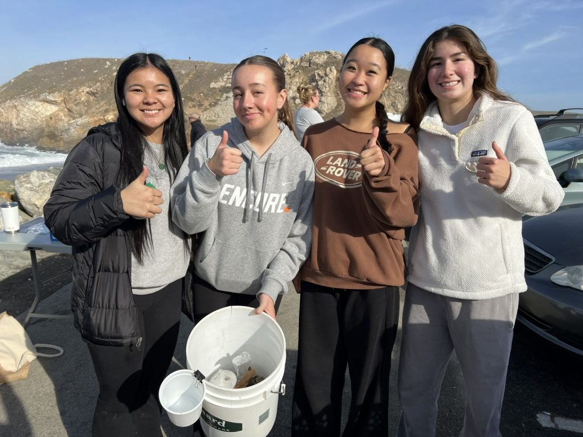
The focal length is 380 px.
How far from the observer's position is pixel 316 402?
204 cm

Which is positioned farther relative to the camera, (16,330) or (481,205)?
(16,330)

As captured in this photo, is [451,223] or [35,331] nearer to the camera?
[451,223]

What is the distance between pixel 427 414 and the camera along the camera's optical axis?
6.70 ft

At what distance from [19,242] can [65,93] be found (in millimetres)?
52353

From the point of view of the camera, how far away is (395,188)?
1615 mm

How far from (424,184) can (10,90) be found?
214ft

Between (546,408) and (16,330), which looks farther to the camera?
(16,330)

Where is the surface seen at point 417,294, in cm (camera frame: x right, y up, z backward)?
(66, -40, -198)

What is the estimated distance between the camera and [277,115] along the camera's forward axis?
6.88 feet

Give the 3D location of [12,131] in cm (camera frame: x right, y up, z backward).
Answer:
(-3307, 1028, -4478)

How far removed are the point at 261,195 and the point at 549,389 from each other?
9.03 feet

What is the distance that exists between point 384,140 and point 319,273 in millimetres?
736

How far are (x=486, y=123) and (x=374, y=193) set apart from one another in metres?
0.66

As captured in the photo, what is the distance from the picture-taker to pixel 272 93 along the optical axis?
6.16 feet

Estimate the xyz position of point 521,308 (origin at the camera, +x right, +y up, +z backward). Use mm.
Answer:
(1935, -758, -3178)

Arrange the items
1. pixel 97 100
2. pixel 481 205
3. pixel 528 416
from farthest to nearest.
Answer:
pixel 97 100 > pixel 528 416 > pixel 481 205

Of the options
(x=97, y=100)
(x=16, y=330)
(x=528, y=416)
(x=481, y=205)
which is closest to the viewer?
(x=481, y=205)

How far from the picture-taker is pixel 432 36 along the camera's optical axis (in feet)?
6.17

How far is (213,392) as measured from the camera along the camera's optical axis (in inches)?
54.7

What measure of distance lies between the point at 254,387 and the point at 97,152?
1270mm

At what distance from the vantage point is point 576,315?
2715 millimetres

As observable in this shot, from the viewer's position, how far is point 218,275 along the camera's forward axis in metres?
1.96
